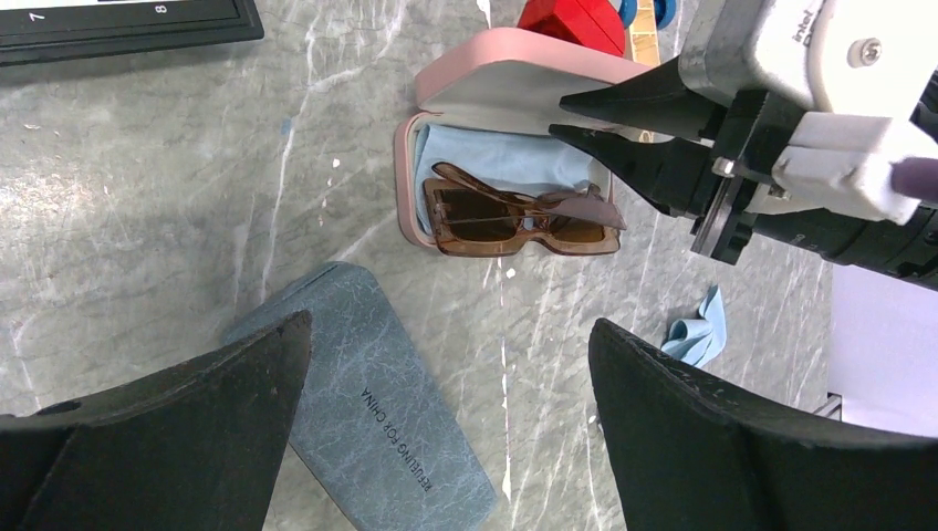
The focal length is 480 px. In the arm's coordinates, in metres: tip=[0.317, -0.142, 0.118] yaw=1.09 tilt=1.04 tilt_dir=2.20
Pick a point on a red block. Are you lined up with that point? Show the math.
Red block: pixel (581, 22)
Spot straight below the gripper: (354, 306)
Gap right in the picture ≈ 0.136 m
Gap up in the picture ≈ 0.163 m
Picture right, in the arm's axes = (cos(yaw), sin(yaw)) = (cos(1.09), sin(1.09)) = (0.462, 0.887)
Picture up, in the arm's axes = (-sin(yaw), cos(yaw)) = (-0.887, 0.462)
Move = gap right × picture right + gap up × picture up = 0.136 × (0.462, 0.887) + 0.163 × (-0.887, 0.462) = (-0.082, 0.196) m
Target = tip + move = (0.317, -0.142) + (-0.082, 0.196) = (0.235, 0.054) m
Length of the move = √((-0.082)² + 0.196²) = 0.212 m
Lined up (within 0.02 m)? 0.212 ≥ 0.02, so no
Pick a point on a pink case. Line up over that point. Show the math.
Pink case: pixel (493, 87)
Spot straight below the gripper: (354, 306)
Gap right in the picture ≈ 0.055 m
Gap up in the picture ≈ 0.101 m
Picture right, in the arm's axes = (cos(yaw), sin(yaw)) = (cos(1.09), sin(1.09)) = (0.462, 0.887)
Picture up, in the arm's axes = (-sin(yaw), cos(yaw)) = (-0.887, 0.462)
Move = gap right × picture right + gap up × picture up = 0.055 × (0.462, 0.887) + 0.101 × (-0.887, 0.462) = (-0.064, 0.095) m
Target = tip + move = (0.317, -0.142) + (-0.064, 0.095) = (0.253, -0.047) m
Length of the move = √((-0.064)² + 0.095²) = 0.115 m
Already lined up (within 0.02 m)? 0.115 ≥ 0.02, so no
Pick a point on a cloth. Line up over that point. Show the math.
Cloth: pixel (695, 343)
Spot straight below the gripper: (354, 306)
Gap right in the picture ≈ 0.314 m
Gap up in the picture ≈ -0.045 m
Picture right, in the arm's axes = (cos(yaw), sin(yaw)) = (cos(1.09), sin(1.09)) = (0.462, 0.887)
Picture up, in the arm's axes = (-sin(yaw), cos(yaw)) = (-0.887, 0.462)
Move = gap right × picture right + gap up × picture up = 0.314 × (0.462, 0.887) + (-0.045) × (-0.887, 0.462) = (0.185, 0.258) m
Target = tip + move = (0.317, -0.142) + (0.185, 0.258) = (0.502, 0.116) m
Length of the move = √(0.185² + 0.258²) = 0.317 m
Already lined up (within 0.02 m)? 0.317 ≥ 0.02, so no
